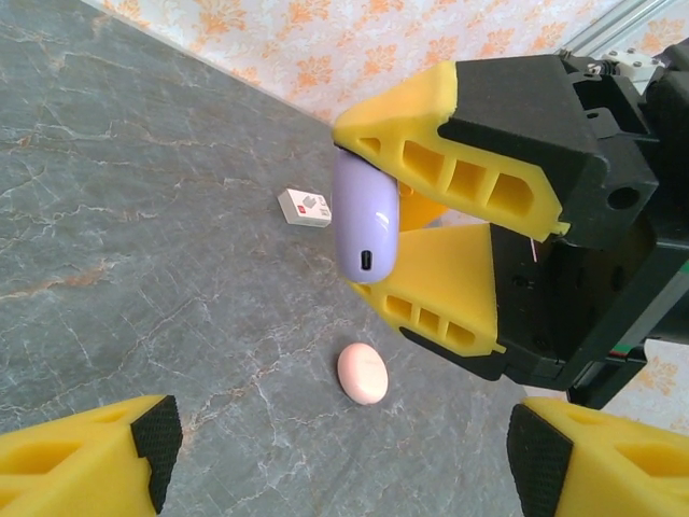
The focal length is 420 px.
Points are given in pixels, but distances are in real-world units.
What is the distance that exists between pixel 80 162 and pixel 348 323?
0.24 m

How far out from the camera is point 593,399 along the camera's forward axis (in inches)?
5.55

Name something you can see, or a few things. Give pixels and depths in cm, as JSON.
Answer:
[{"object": "lilac charging case", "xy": [365, 215], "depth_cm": 12.0}]

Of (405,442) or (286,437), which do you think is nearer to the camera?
(286,437)

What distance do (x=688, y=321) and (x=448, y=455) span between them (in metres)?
0.33

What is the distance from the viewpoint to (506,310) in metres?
0.14

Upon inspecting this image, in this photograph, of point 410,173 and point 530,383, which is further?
point 530,383

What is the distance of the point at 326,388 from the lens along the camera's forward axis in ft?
1.05

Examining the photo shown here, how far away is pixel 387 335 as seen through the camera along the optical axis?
0.42 meters

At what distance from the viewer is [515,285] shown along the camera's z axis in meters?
0.15

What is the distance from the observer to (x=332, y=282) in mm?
397

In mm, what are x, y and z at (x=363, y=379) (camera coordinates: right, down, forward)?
(19, 93, 328)

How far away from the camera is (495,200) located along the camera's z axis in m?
0.11

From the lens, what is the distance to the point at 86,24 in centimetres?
32.5

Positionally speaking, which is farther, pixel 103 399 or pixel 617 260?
pixel 103 399

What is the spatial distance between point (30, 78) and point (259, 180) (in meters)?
0.18

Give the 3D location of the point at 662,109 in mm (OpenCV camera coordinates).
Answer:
(81, -38, 105)

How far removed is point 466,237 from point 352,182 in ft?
0.22
